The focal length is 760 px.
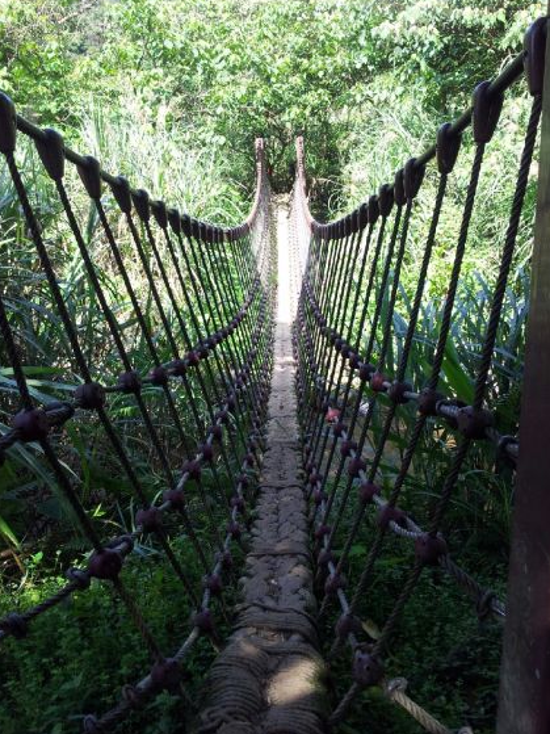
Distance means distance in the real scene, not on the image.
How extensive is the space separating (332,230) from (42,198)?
145 centimetres

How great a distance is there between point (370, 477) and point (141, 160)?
4.14 metres

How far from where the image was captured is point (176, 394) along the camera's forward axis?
283 cm

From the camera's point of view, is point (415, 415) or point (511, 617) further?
point (415, 415)

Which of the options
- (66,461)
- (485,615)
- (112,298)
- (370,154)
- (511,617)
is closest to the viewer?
(511,617)

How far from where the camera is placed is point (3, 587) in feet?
5.66

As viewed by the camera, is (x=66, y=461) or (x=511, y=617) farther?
(x=66, y=461)

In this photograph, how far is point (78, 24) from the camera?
1245 cm

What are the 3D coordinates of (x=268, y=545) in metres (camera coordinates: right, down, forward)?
(-0.02, 0.41, 1.73)

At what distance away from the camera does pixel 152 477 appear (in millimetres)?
2302

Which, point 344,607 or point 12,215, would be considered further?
point 12,215

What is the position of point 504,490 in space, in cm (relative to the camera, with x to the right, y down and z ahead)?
(52, 28, 172)

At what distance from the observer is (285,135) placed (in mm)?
11829

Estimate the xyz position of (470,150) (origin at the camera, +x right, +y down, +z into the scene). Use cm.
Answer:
(169, -187, 653)

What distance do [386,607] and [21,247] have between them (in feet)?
5.64

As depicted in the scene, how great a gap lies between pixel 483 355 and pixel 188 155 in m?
5.55

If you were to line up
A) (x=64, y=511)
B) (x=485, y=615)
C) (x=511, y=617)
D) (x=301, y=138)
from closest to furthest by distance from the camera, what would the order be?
(x=511, y=617), (x=485, y=615), (x=64, y=511), (x=301, y=138)

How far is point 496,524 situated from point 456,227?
4.32 m

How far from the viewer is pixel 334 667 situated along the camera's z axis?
131 centimetres

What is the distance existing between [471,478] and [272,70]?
9.59m

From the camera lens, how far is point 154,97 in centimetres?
863

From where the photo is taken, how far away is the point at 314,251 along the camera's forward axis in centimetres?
331

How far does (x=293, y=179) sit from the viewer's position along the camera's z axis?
12.9 m
